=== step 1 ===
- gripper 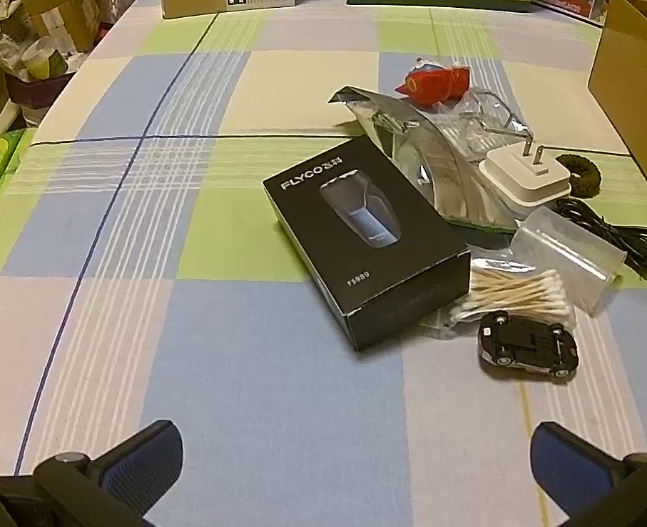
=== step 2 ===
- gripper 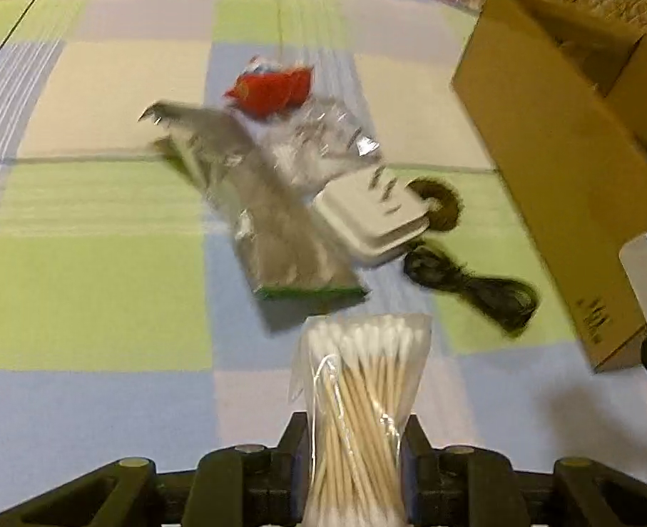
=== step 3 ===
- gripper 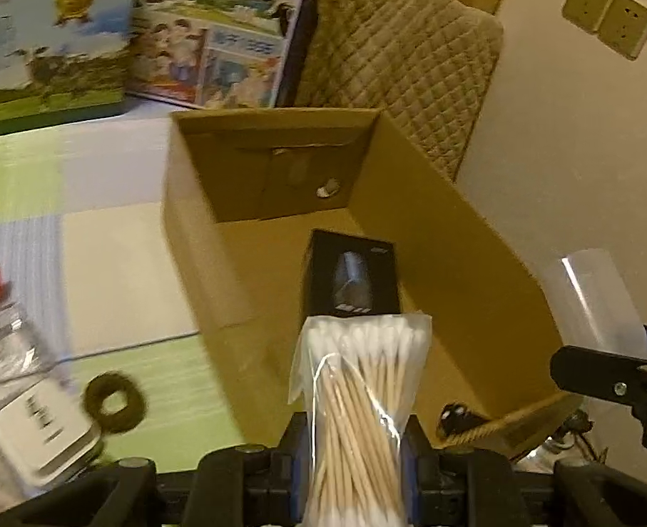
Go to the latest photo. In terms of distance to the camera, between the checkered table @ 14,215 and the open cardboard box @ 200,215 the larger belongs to the checkered table.
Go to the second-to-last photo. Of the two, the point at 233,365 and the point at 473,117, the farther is the point at 473,117.
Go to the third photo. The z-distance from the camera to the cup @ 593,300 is 22 centimeters.
